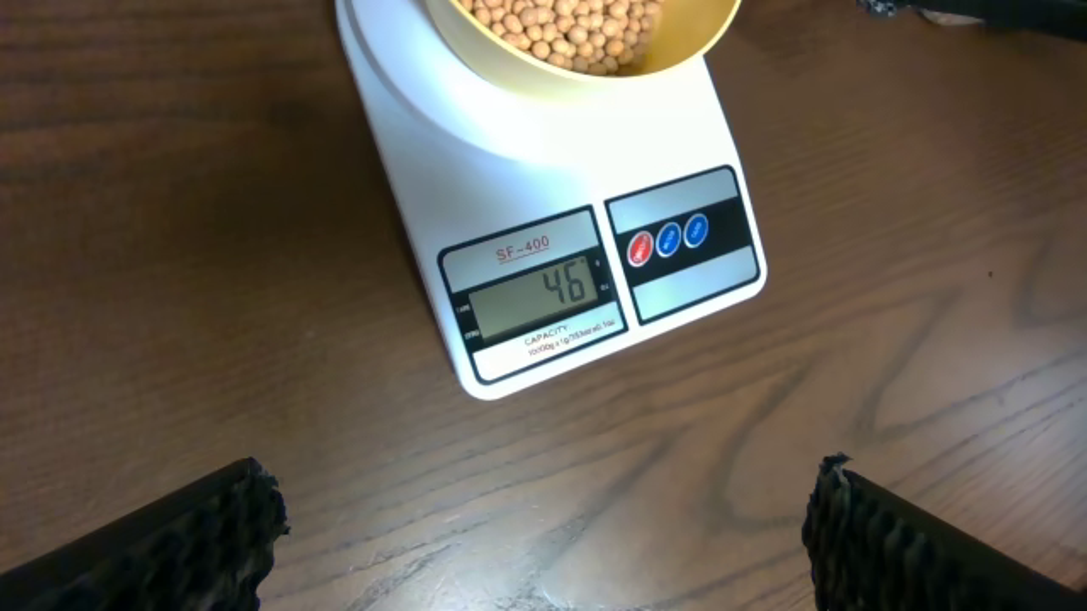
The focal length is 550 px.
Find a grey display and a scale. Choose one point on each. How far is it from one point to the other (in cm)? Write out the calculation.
Grey display: pixel (552, 289), depth ≈ 22.3 cm
Scale: pixel (574, 202), depth ≈ 22.5 cm
Offset across the image ≈ 3.7 cm
Depth offset = 22.5 - 22.3 = 0.2 cm
Total distance = √(offset across the image² + depth offset²) = √(3.7² + 0.2²) = 3.7 cm
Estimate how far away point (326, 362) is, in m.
0.213
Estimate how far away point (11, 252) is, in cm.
18.8
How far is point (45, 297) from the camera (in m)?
0.189
